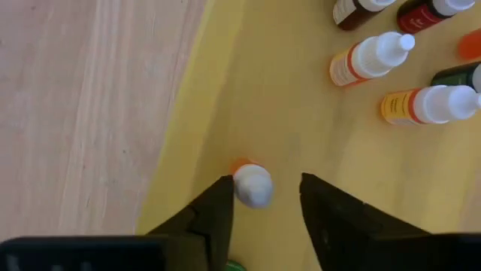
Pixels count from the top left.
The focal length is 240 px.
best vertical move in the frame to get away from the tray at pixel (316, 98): down
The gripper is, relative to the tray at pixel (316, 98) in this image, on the left.
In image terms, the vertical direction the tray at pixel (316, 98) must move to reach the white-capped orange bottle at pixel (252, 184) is down.
